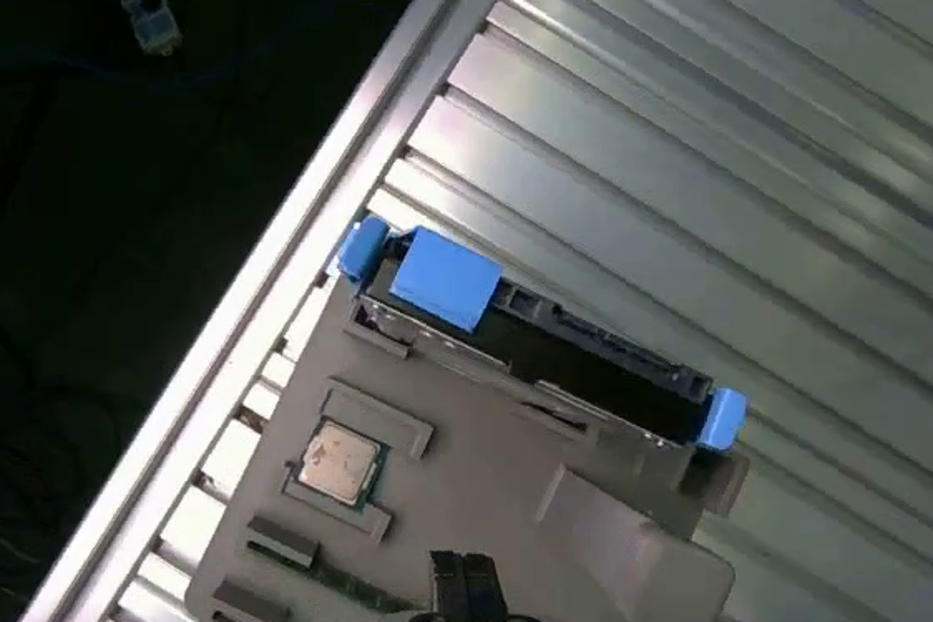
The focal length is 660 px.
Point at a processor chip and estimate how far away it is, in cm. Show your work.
Pixel: (341, 458)
Edges: (308, 448), (372, 479)
Size in pixels = sqrt((372 - 308)^2 + (479 - 448)^2) = 71 px
Physical size ≈ 3.5 cm
Depth = focal length * physical size / size in pixels = 660 * 3.5 / 71 = 32.5 cm
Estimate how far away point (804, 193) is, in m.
0.346
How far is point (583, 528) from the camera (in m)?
0.261
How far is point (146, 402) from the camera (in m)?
1.145
